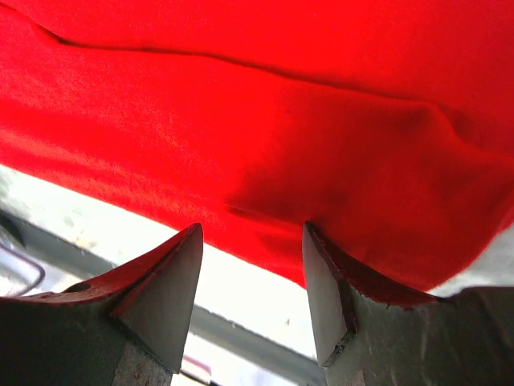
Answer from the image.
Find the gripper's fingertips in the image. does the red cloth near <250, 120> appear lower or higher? higher
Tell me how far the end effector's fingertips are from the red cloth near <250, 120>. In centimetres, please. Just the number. 5.6
